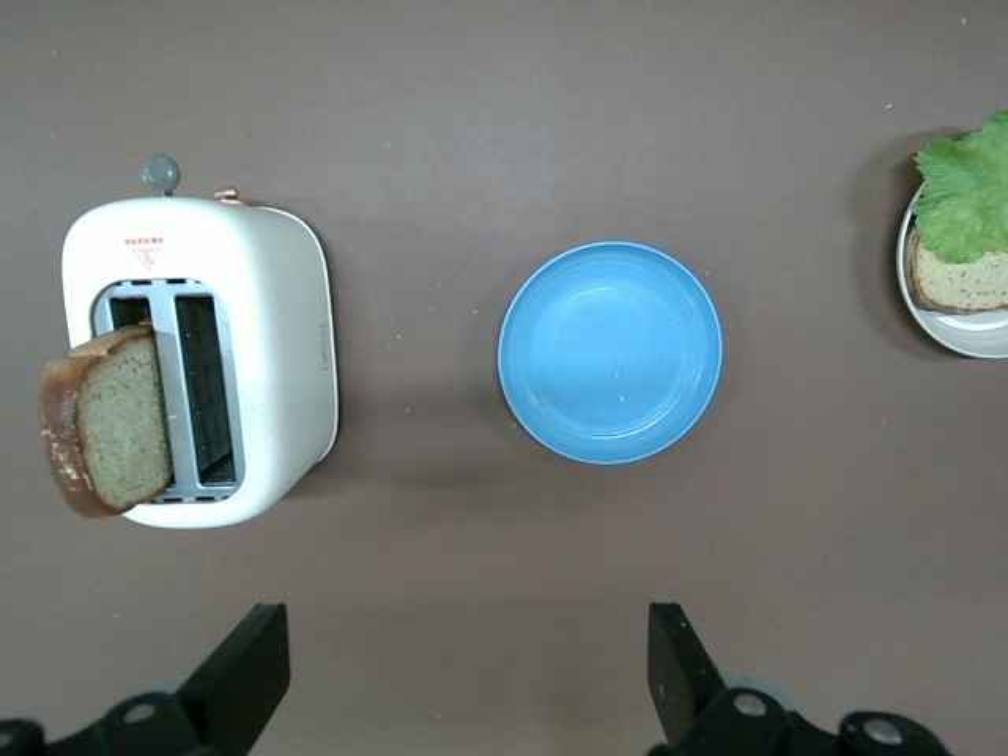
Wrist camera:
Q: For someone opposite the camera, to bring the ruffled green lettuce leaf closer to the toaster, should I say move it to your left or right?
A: Right.
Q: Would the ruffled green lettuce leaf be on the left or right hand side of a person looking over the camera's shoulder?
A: Right.
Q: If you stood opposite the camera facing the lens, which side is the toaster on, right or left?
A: Right.
